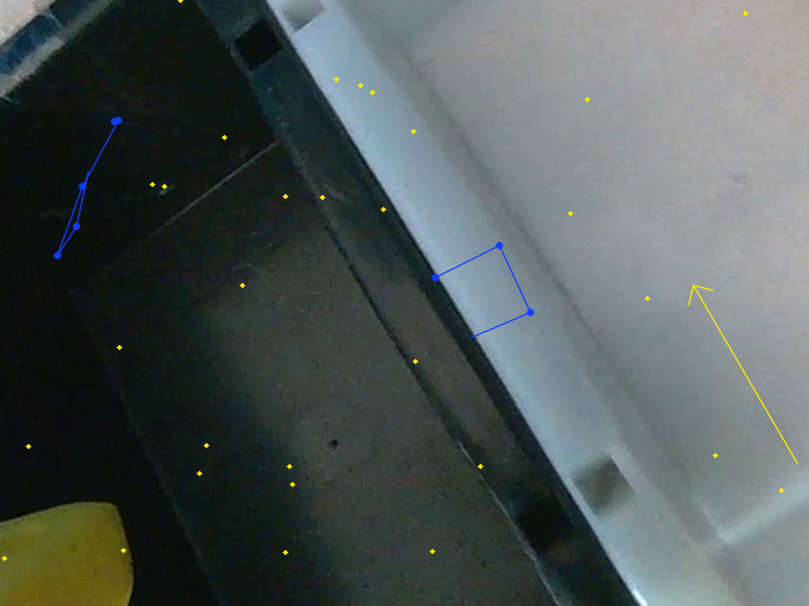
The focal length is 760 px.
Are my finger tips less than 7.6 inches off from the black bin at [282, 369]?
Yes.
